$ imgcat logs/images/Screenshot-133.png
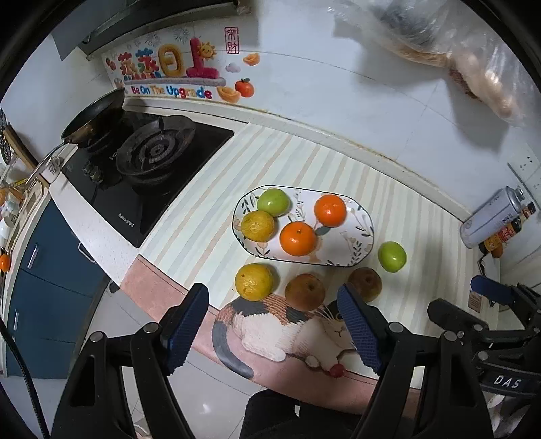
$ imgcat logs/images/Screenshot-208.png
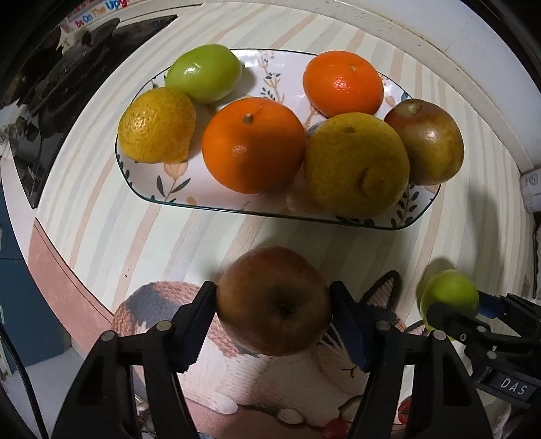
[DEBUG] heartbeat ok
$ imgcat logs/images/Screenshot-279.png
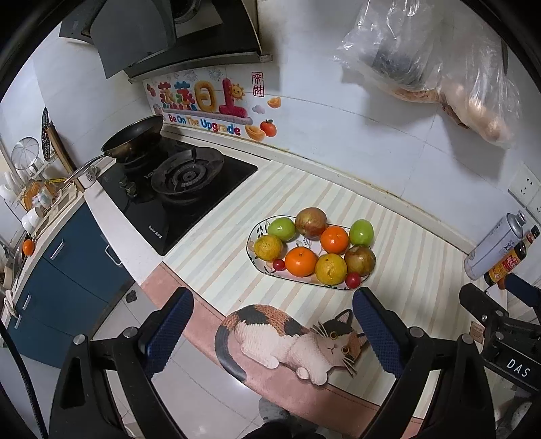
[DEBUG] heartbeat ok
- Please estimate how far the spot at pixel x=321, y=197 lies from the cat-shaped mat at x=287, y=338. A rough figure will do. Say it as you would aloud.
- Thirty-eight centimetres.
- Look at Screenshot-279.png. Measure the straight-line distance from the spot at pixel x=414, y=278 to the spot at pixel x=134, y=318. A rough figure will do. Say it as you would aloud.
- One hundred fifty centimetres.
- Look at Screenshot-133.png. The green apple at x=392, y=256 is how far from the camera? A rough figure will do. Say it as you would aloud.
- Thirty-four centimetres.
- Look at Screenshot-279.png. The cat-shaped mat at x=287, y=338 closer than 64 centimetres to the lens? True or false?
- True.
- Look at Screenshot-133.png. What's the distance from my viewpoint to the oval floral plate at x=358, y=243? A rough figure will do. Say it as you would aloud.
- Thirty-nine centimetres.
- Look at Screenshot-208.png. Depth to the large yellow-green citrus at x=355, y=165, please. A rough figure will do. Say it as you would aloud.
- Eight centimetres.
